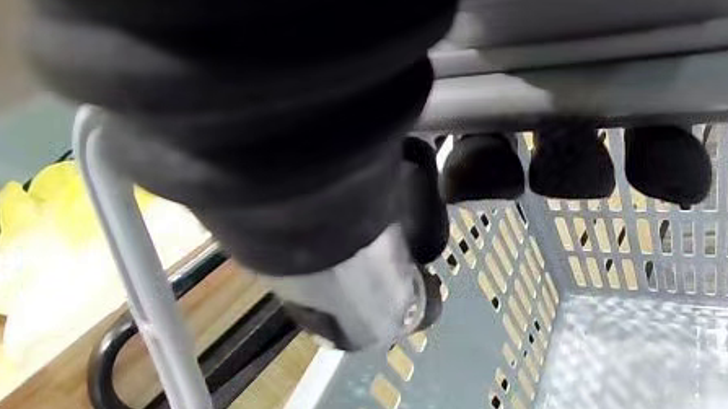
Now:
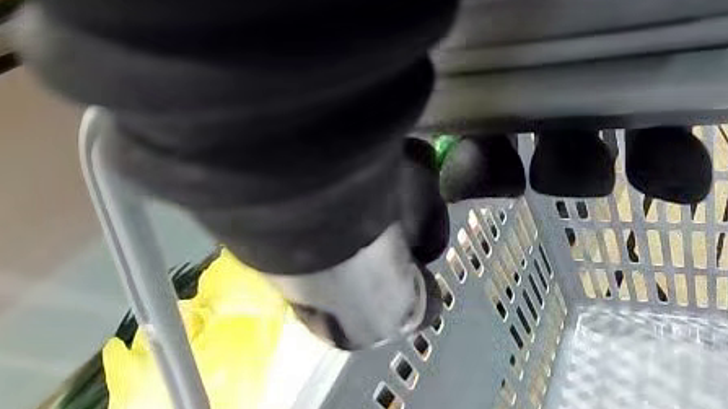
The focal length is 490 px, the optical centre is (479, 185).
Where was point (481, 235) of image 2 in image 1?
hidden
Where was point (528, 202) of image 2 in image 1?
hidden
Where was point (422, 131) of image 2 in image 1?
on the gripper
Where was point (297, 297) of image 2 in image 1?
on the gripper
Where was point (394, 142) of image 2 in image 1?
on the gripper
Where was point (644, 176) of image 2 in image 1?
on the gripper
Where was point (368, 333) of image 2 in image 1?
on the gripper
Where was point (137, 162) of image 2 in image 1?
on the gripper
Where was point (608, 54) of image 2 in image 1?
on the gripper
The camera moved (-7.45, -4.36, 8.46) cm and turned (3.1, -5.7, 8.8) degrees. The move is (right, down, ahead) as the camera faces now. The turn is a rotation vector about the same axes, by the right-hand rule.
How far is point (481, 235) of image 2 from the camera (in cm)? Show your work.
In image 1: hidden, so can't triangulate
Estimated depth ≈ 27.4 cm
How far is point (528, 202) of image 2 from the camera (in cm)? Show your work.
In image 1: hidden, so can't triangulate
Estimated depth ≈ 31.9 cm
